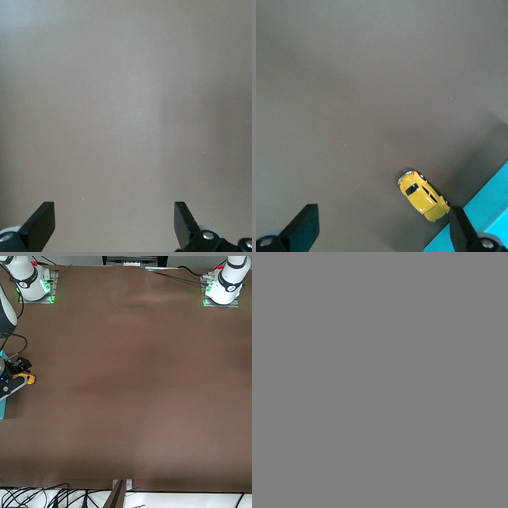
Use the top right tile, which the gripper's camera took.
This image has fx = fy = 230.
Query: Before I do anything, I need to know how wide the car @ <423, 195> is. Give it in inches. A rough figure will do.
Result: Around 2 inches, I'd say.
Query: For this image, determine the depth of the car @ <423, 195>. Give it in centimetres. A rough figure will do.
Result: Estimated at 39 centimetres.
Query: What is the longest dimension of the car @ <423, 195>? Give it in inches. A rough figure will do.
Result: Looks like 4 inches.
